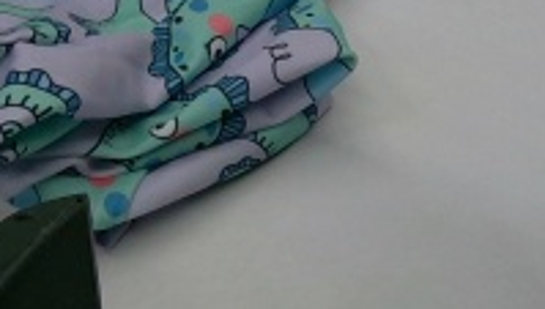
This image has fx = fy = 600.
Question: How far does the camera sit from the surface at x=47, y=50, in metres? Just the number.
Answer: 0.152

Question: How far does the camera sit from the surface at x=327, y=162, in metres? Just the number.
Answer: 0.190

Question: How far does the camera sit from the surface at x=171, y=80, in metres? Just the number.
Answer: 0.172

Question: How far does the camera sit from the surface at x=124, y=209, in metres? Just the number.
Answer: 0.162

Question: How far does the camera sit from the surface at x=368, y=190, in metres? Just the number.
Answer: 0.182

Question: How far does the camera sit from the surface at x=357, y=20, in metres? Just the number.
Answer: 0.248

